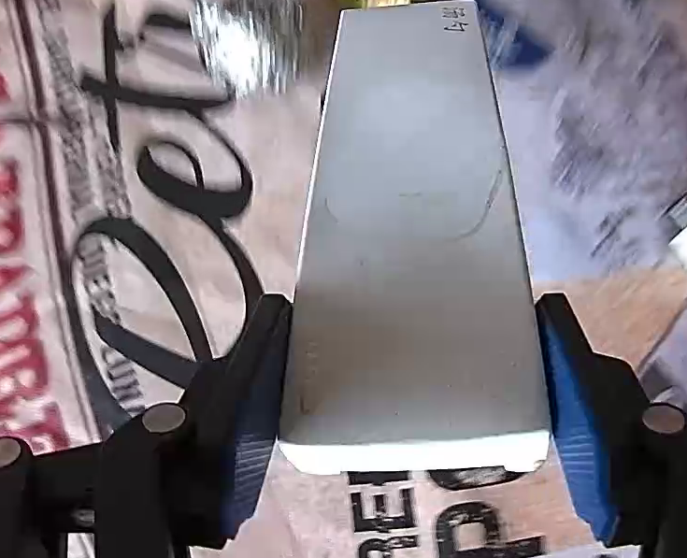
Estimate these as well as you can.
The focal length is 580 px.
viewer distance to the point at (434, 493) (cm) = 19.9
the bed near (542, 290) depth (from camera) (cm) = Bed not found.
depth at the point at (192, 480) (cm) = 7.5
